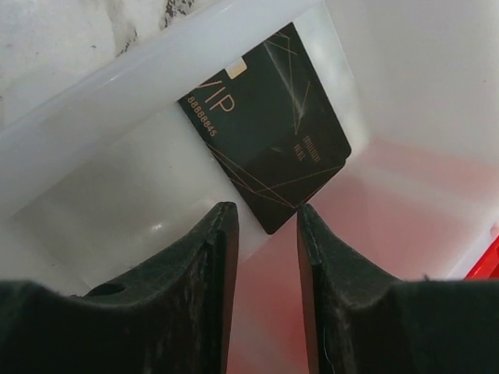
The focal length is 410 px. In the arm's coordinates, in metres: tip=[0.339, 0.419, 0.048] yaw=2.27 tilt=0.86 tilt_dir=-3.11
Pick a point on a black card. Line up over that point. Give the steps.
Black card: pixel (260, 114)
Going straight down, the gripper lands at: (234, 193)
Gap right in the picture ~ 0.013 m
Gap up in the picture ~ 0.032 m
Picture right, in the arm's axes = (cos(yaw), sin(yaw)) = (cos(2.27), sin(2.27)) = (-0.644, 0.765)
Picture up, in the arm's axes = (-sin(yaw), cos(yaw)) = (-0.765, -0.644)
Move = gap right * picture right + gap up * picture up = 0.013 * (-0.644, 0.765) + 0.032 * (-0.765, -0.644) = (-0.033, -0.011) m
Target = tip + move = (0.339, 0.419) + (-0.033, -0.011) = (0.306, 0.408) m
Length of the move = sqrt((-0.033)**2 + (-0.011)**2) = 0.035 m
Already lined up (within 0.02 m)? 0.035 >= 0.02, so no
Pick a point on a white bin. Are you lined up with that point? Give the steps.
White bin: pixel (74, 194)
Going straight down, the gripper lands at: (234, 193)
Gap right in the picture ~ -0.059 m
Gap up in the picture ~ 0.012 m
Picture right, in the arm's axes = (cos(yaw), sin(yaw)) = (cos(2.27), sin(2.27)) = (-0.644, 0.765)
Picture up, in the arm's axes = (-sin(yaw), cos(yaw)) = (-0.765, -0.644)
Move = gap right * picture right + gap up * picture up = -0.059 * (-0.644, 0.765) + 0.012 * (-0.765, -0.644) = (0.029, -0.053) m
Target = tip + move = (0.339, 0.419) + (0.029, -0.053) = (0.368, 0.366) m
Length of the move = sqrt(0.029**2 + (-0.053)**2) = 0.060 m
Lined up (within 0.02 m)? 0.060 >= 0.02, so no
